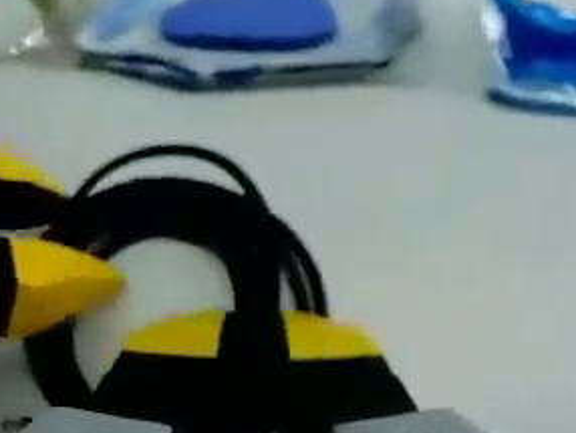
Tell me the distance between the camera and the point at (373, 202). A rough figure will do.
approx. 6 inches
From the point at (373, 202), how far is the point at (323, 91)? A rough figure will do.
approx. 3 inches
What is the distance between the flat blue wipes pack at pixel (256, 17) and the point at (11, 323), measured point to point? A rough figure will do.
approx. 8 inches
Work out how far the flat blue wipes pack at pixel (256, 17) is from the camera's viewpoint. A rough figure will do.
approx. 9 inches
